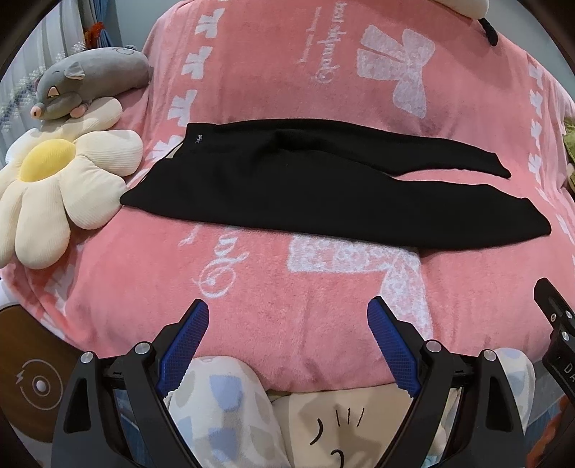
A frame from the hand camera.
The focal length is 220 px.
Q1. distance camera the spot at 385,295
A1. 23 cm

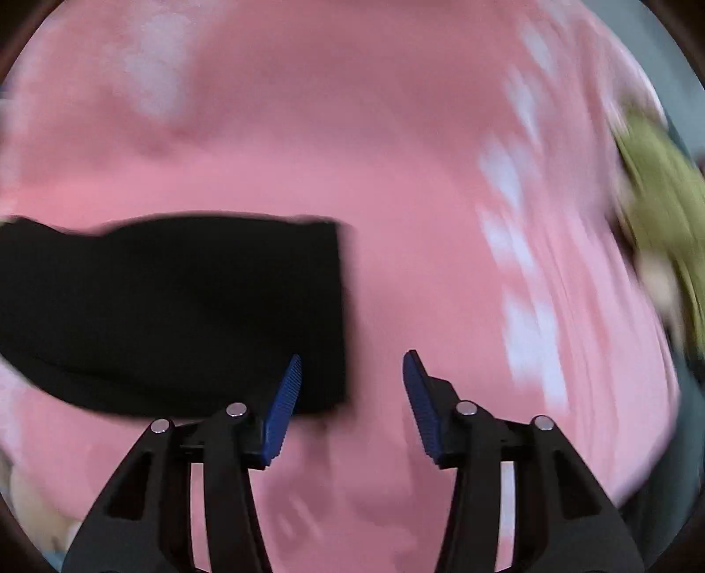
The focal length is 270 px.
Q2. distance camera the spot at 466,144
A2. 34 cm

